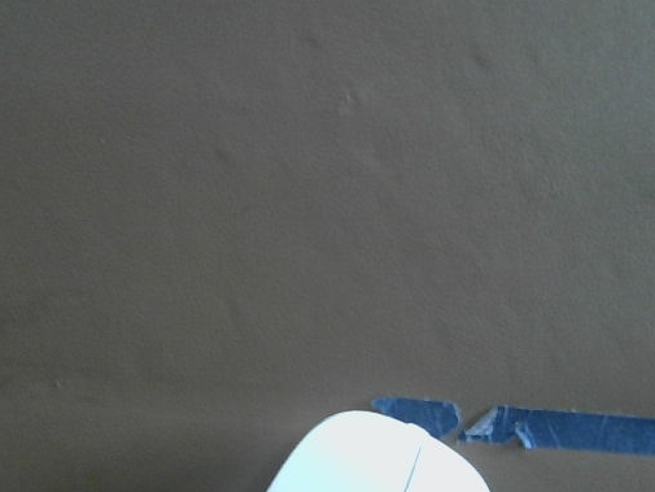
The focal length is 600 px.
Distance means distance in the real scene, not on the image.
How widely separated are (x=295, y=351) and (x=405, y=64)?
0.251 ft

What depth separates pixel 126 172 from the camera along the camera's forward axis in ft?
0.492

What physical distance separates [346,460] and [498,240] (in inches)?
2.57

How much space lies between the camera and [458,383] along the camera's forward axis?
15.5 centimetres

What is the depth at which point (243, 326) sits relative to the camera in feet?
0.502

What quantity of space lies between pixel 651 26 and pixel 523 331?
0.264 feet

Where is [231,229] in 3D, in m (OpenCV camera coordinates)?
(-0.024, -0.004, 0.151)

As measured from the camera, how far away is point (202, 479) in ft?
0.509

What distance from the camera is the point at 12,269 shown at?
0.151 m

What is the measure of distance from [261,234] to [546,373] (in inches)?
3.17

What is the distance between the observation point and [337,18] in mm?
149

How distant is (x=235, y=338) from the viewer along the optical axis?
0.502 ft

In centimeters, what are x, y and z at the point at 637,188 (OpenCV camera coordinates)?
(7.7, -1.4, 15.3)

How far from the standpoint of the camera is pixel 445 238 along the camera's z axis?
15.3cm

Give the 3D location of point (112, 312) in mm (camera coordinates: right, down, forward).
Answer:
(-55, 17, 152)

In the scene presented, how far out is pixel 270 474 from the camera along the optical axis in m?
0.156

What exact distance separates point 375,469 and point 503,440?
0.037 meters
